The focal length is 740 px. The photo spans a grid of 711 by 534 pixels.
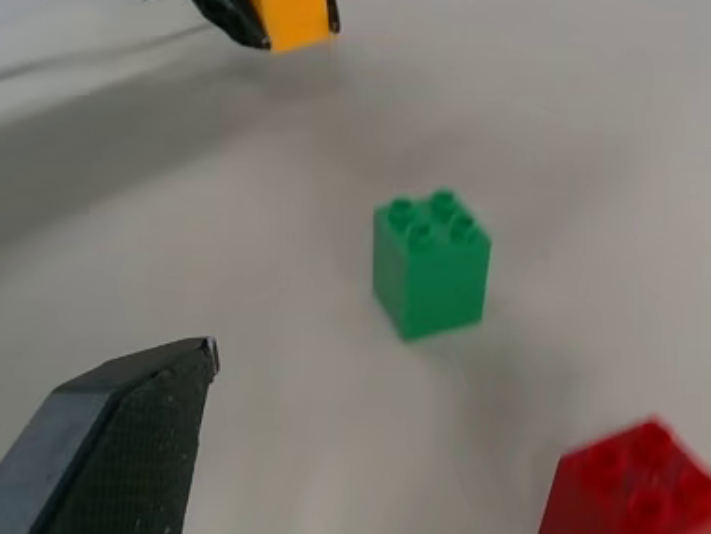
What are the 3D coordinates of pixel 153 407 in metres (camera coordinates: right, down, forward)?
(-0.022, 0.015, 0.082)

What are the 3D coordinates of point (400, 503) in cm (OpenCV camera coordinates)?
(1.3, 6.8, 20.9)

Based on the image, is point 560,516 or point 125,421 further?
point 560,516

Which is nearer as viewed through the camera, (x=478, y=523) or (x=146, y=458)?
(x=146, y=458)

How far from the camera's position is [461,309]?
0.263 metres

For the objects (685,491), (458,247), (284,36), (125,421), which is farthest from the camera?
(284,36)

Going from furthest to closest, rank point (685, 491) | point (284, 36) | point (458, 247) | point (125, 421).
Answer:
point (284, 36)
point (458, 247)
point (685, 491)
point (125, 421)

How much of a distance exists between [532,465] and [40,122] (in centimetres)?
29.9

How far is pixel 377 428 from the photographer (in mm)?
232

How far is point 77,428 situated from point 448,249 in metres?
0.186

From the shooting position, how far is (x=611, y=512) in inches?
6.54

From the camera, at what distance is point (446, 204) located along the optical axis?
259 millimetres

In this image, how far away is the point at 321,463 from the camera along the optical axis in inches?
8.69

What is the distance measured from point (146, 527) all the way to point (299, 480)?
143mm

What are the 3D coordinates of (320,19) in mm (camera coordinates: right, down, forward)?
(-16, -115, 353)

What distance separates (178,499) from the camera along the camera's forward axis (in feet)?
0.291

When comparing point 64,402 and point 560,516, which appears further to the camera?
point 560,516

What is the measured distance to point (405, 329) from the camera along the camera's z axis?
0.854ft

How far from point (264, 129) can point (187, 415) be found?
0.300 metres

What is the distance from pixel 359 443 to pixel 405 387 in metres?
0.028

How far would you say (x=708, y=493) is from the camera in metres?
0.165

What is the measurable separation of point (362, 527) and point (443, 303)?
0.087 metres

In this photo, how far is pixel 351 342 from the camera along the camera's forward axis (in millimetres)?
264
